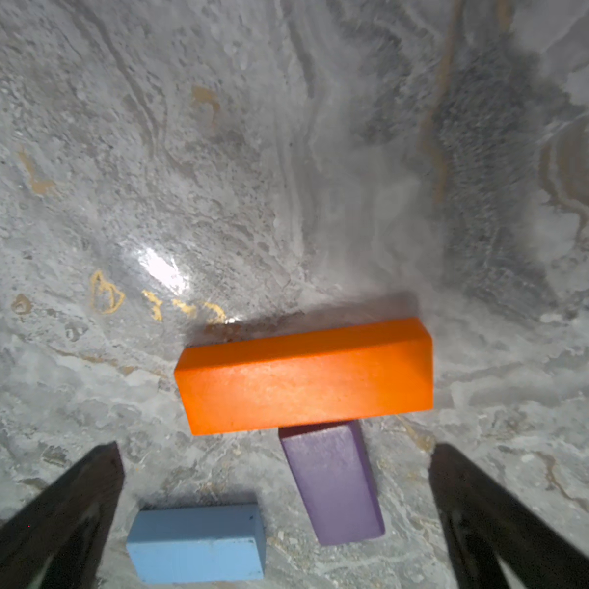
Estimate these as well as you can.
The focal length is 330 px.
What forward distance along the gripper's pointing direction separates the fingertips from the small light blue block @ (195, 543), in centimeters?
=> About 2.2 centimeters
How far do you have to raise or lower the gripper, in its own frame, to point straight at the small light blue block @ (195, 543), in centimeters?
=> Down: 8.2 centimeters
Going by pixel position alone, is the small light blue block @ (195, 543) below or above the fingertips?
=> Below
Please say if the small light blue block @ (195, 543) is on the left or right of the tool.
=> Left
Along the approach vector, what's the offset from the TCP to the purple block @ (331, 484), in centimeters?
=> About 2.2 centimeters
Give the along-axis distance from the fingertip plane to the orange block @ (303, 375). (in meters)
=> About 0.027 meters
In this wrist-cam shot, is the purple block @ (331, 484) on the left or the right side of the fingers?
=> Right
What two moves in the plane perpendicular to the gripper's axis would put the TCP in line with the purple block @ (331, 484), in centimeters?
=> Right: 2.3 centimeters, down: 4.2 centimeters
